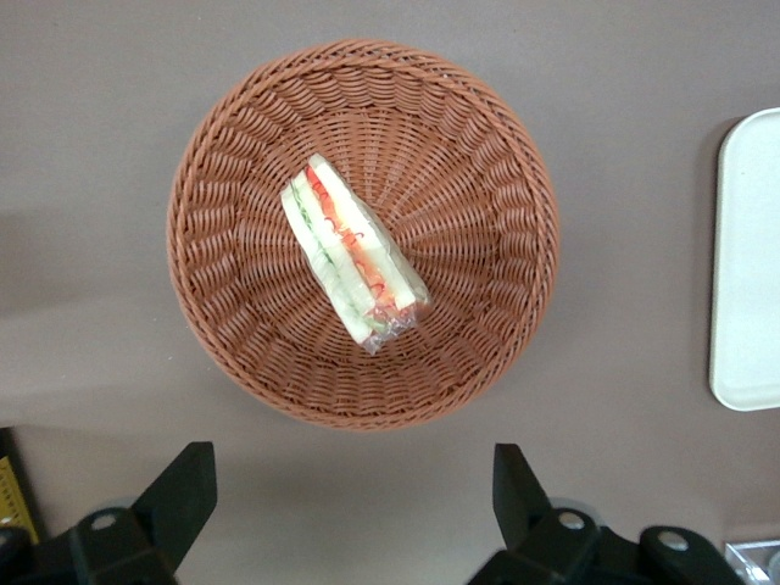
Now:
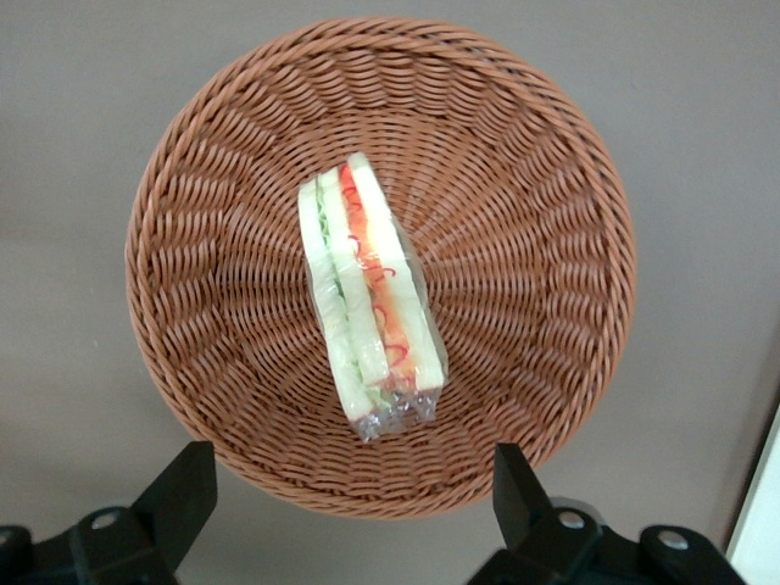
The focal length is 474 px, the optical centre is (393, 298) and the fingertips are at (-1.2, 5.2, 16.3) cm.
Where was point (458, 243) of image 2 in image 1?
[412, 198]
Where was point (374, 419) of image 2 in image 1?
[375, 338]
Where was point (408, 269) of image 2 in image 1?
[372, 229]
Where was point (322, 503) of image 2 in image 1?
[370, 424]
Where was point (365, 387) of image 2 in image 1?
[362, 318]
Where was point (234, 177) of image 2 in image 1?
[231, 201]
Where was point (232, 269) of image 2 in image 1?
[251, 271]
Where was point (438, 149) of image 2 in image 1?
[375, 131]
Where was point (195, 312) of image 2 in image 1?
[234, 311]
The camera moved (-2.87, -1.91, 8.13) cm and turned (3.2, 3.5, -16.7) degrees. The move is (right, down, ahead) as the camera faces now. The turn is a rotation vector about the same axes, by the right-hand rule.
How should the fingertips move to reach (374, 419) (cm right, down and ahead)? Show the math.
Same point in image 1: (375, 338)
Lens distortion: small
Without the rotation = (375, 338) rotated by (-3.2, -3.5, 16.7) degrees = (331, 354)
Parallax in y = 354 - 419 = -65 px
Pixels from centre = 354 - 298 = 56 px
Depth = (focal length * move down - pixels from centre * move ahead) / parallax = (474 * (-1.91) - 56 * 8.13) / (-65) = (-905.34 - 455.28) / (-65) = -1360.62 / (-65) = 20.9 cm
Right of the camera = (x - centre x) * depth / focal length = (374 - 393) * 20.9 / 474 = -0.8 cm
Down from the camera = (y - centre y) * depth / focal length = (419 - 298) * 20.9 / 474 = 5.3 cm
From the fingertips = (right, down, depth) - fingertips = (-0.8, 5.3, 20.9) - (-1.2, 5.2, 16.3) = (0.4, 0.1, 4.6) cm
If I closed now, would that point be between the fingertips? no
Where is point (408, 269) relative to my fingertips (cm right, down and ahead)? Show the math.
Same point in image 1: (372, 229)
Lens distortion: small
Without the rotation = (372, 229) rotated by (-3.2, -3.5, 16.7) degrees = (360, 248)
Parallax in x = 360 - 408 = -48 px
Pixels from centre = 360 - 393 = -33 px
Depth = (focal length * move right - pixels from centre * move ahead) / parallax = (474 * (-2.87) - (-33) * 8.13) / (-48) = (-1360.38 - (-268.29)) / (-48) = -1092.09 / (-48) = 22.8 cm
Right of the camera = (x - centre x) * depth / focal length = (408 - 393) * 22.8 / 474 = 0.7 cm
Down from the camera = (y - centre y) * depth / focal length = (269 - 298) * 22.8 / 474 = -1.4 cm
From the fingertips = (right, down, depth) - fingertips = (0.7, -1.4, 22.8) - (-1.2, 5.2, 16.3) = (1.9, -6.6, 6.5) cm
If I closed now, would that point be between the fingertips? no
